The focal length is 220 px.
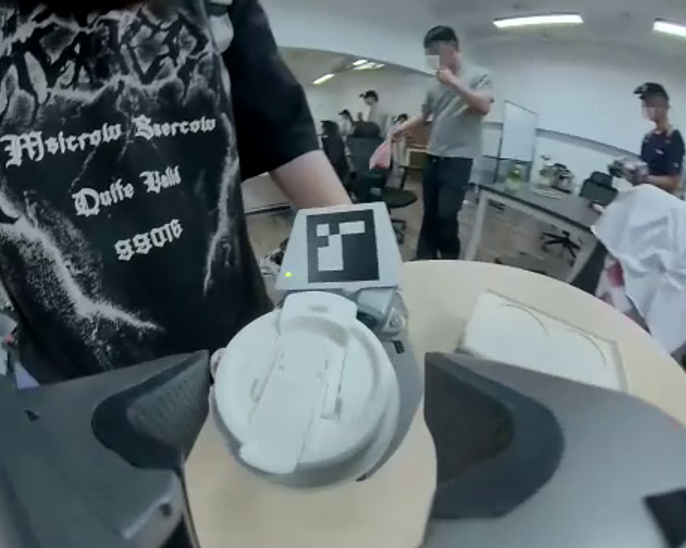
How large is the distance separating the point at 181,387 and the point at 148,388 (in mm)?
14

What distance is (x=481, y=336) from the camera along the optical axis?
26.0 centimetres

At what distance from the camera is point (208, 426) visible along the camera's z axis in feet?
0.713

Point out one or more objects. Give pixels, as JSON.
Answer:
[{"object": "lid", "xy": [307, 396]}]

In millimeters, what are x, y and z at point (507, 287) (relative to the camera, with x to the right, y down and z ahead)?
(378, 39, 474)

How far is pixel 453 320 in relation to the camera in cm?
39.4

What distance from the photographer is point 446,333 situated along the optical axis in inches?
14.52

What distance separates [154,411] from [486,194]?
5.918ft

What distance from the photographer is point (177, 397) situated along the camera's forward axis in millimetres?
59

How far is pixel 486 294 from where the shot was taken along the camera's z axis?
12.77 inches

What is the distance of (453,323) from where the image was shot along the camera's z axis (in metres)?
0.388

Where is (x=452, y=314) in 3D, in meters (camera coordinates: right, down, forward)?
(0.201, 0.077, 0.407)

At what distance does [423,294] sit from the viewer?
17.75 inches
